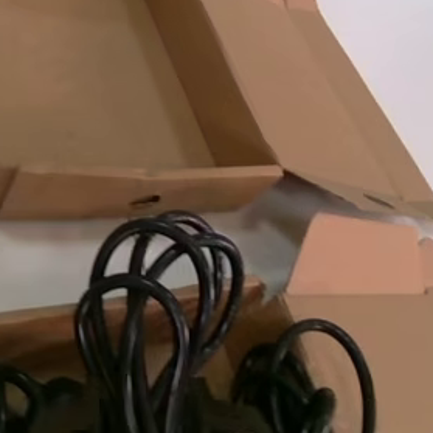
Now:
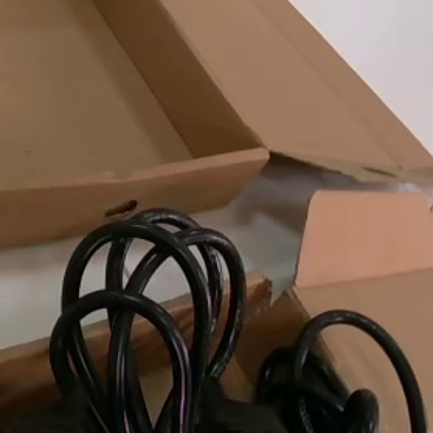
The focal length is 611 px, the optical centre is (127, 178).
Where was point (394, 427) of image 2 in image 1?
[349, 425]
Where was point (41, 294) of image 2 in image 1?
[67, 264]
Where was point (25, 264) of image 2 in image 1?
[55, 236]
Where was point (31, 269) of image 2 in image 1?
[61, 241]
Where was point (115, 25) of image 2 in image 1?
[162, 26]
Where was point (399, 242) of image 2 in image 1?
[384, 268]
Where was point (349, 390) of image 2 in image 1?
[315, 387]
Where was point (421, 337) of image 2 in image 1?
[387, 353]
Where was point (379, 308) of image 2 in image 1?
[355, 322]
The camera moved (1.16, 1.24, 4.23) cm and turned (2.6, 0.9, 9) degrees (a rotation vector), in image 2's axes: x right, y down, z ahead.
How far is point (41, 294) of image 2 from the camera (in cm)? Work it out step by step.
Same point in image 1: (67, 264)
Lens distortion: small
Without the rotation = (67, 264) rotated by (-2.6, -0.9, -9) degrees = (73, 302)
Shift in x = 73 - 41 = 32 px
Pixels from centre = 73 - 127 = -54 px
Depth = (focal length * move right - pixels from centre * move ahead) / shift = (611 * 1.16 - (-54) * 4.23) / 32 = (708.76 - (-228.42)) / 32 = 937.18 / 32 = 29.3 cm
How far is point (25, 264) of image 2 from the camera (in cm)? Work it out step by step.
Same point in image 1: (55, 236)
Lens distortion: small
Without the rotation = (55, 236) rotated by (-2.6, -0.9, -9) degrees = (57, 276)
Shift in x = 57 - 25 = 32 px
Pixels from centre = 57 - 127 = -70 px
Depth = (focal length * move right - pixels from centre * move ahead) / shift = (611 * 1.16 - (-70) * 4.23) / 32 = (708.76 - (-296.1)) / 32 = 1004.86 / 32 = 31.4 cm
